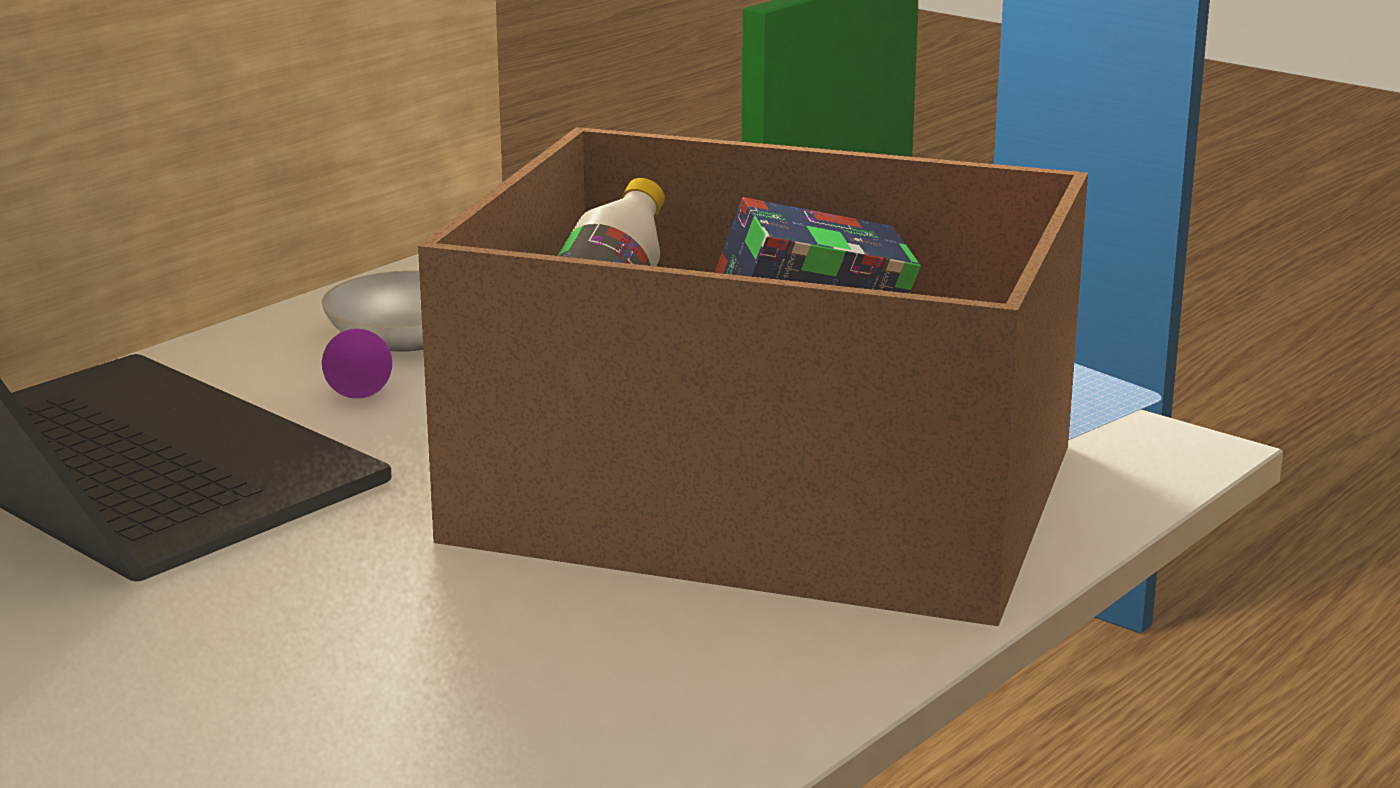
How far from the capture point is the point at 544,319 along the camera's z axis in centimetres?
143.5

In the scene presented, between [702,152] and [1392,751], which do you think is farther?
[1392,751]

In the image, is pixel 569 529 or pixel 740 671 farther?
pixel 569 529

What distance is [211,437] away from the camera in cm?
166.8

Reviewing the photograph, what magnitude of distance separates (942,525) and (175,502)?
1.824 feet

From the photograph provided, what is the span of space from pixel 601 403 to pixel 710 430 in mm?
76

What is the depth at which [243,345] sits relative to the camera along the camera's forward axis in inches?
73.91

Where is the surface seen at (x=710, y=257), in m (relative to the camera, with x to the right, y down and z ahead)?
(0.008, -0.107, 1.704)

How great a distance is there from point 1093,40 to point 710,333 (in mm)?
1719

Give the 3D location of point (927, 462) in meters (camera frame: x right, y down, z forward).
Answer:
(0.145, 0.044, 1.390)

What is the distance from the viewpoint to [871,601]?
4.724ft

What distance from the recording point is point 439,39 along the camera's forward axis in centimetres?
205.0

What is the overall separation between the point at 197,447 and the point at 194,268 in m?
0.288

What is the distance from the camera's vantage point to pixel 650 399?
4.703ft

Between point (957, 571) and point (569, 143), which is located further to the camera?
point (569, 143)

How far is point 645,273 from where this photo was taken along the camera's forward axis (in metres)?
1.400

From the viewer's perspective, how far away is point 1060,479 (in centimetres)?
162.8
